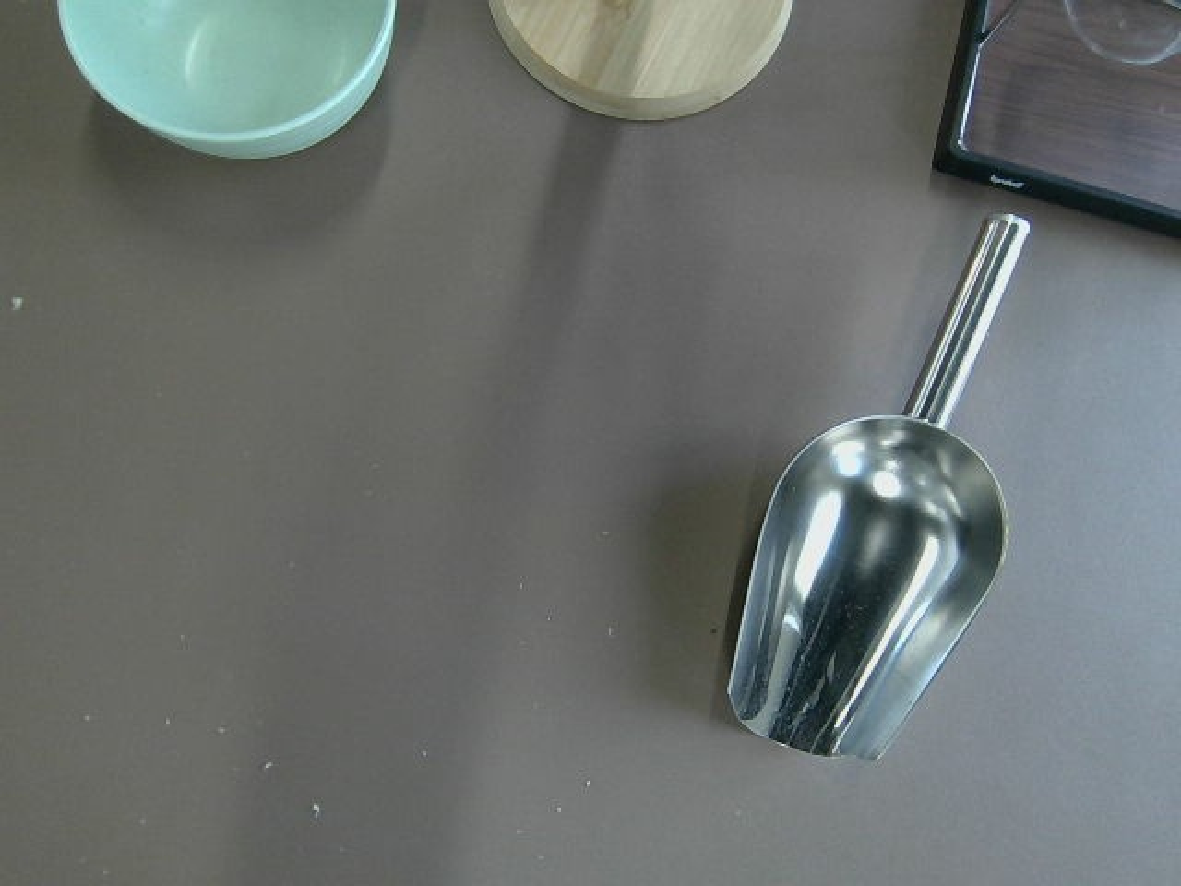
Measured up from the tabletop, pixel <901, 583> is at 1.0 in.
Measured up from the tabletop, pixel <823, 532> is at 0.9 in.
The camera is 14.9 in above the tabletop.
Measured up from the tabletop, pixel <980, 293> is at 2.1 in.
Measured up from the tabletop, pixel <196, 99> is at 0.6 in.
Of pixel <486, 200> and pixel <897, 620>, pixel <486, 200> is lower.
